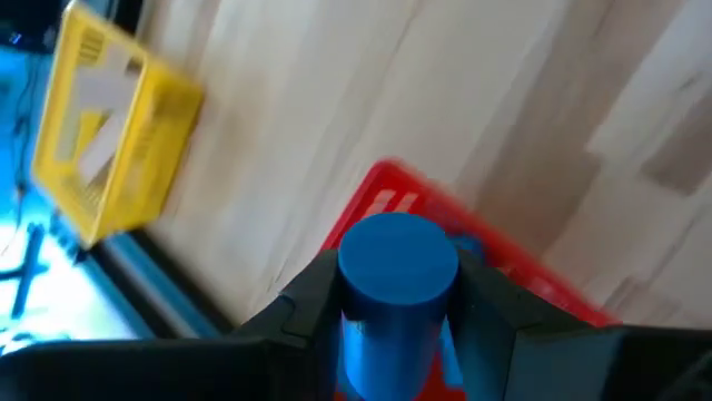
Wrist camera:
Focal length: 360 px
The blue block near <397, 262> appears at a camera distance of 3.5 inches.
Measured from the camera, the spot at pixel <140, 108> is 9.1 inches away.
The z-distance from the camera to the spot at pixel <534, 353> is 2.2 inches.
